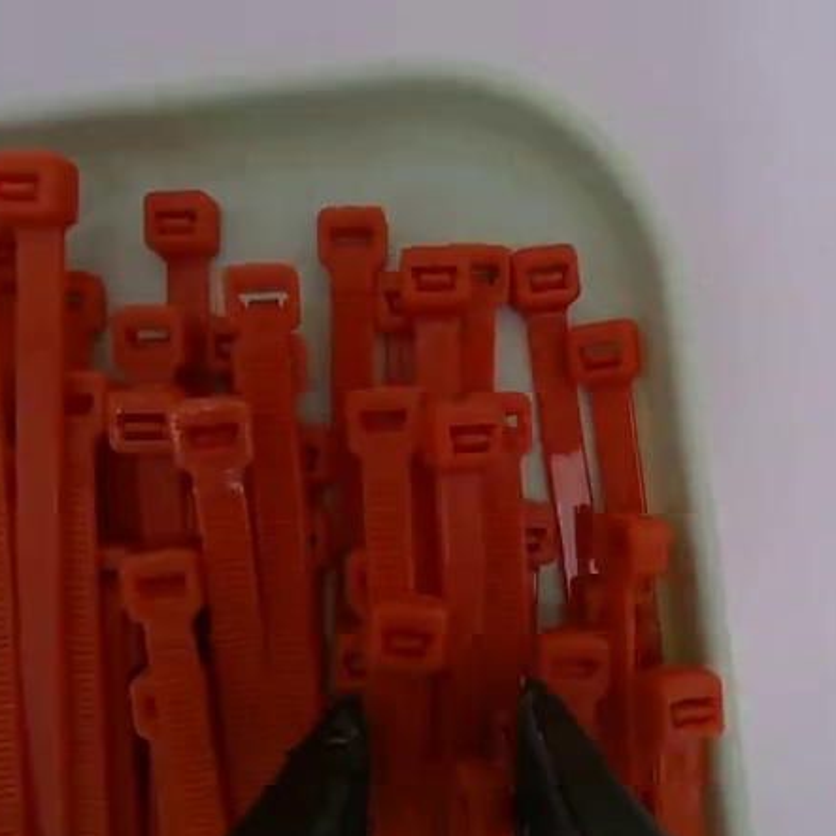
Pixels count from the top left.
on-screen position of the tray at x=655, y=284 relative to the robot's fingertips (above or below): above
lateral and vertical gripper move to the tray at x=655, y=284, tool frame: 0.03 m to the right, then 0.05 m up
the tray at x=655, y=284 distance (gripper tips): 0.07 m
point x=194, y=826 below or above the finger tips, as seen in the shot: below
